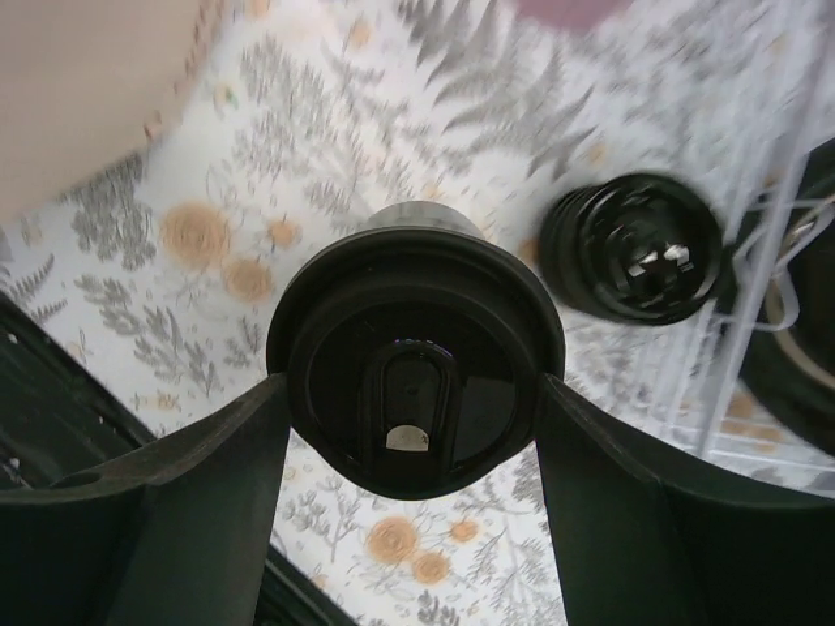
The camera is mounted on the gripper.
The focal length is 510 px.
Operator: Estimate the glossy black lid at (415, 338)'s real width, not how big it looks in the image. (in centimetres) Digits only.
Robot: 8.1
